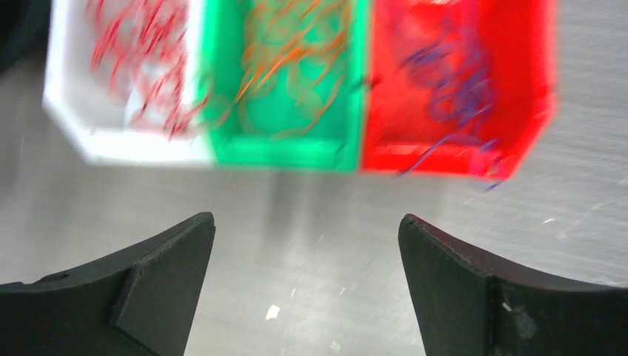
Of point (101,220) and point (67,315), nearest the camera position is point (67,315).
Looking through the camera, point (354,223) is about 29 cm away.
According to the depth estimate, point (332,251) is 29 cm from the camera.
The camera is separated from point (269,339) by 29 cm.
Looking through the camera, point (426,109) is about 29 cm away.
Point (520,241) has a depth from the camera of 28 cm.
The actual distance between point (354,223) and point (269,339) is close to 13 cm.
